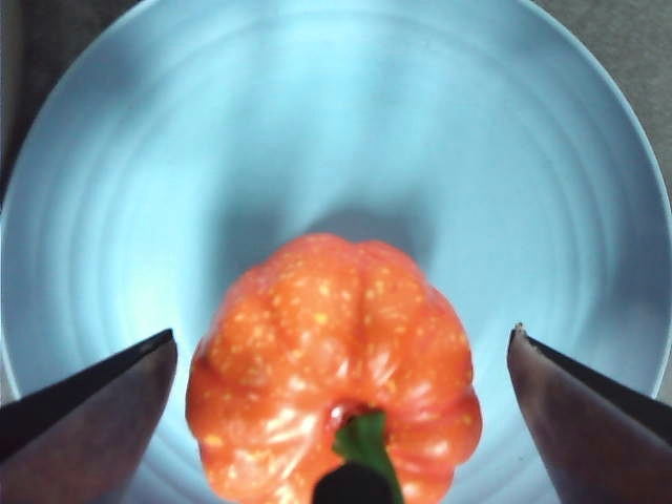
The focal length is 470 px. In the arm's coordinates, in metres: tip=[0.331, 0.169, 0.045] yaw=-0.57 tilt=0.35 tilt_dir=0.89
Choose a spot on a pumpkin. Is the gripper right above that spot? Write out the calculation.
Pumpkin: pixel (336, 358)
Where the gripper would land: (344, 342)
Error right in the image ≈ -0.003 m
Error up in the image ≈ 0.001 m
Image right, in the arm's axes = (cos(yaw), sin(yaw)) = (cos(-0.57), sin(-0.57)) = (0.842, -0.540)
Image up, in the arm's axes = (-sin(yaw), cos(yaw)) = (0.540, 0.842)
Move = error right × image right + error up × image up = -0.003 × (0.842, -0.540) + 0.001 × (0.540, 0.842) = (-0.002, 0.002) m
New position = tip + move = (0.331, 0.169) + (-0.002, 0.002) = (0.329, 0.171) m
Distance to move = √((-0.002)² + 0.002²) = 0.003 m
Lined up (within 0.02 m)? 0.003 < 0.02, so yes
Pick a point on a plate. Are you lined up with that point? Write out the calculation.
Plate: pixel (336, 126)
Where the gripper would land: (344, 342)
Error right in the image ≈ -0.002 m
Error up in the image ≈ 0.068 m
Image right, in the arm's axes = (cos(yaw), sin(yaw)) = (cos(-0.57), sin(-0.57)) = (0.842, -0.540)
Image up, in the arm's axes = (-sin(yaw), cos(yaw)) = (0.540, 0.842)
Move = error right × image right + error up × image up = -0.002 × (0.842, -0.540) + 0.068 × (0.540, 0.842) = (0.035, 0.058) m
New position = tip + move = (0.331, 0.169) + (0.035, 0.058) = (0.366, 0.227) m
Distance to move = √(0.035² + 0.058²) = 0.068 m
Lined up (within 0.02 m)? 0.068 ≥ 0.02, so no
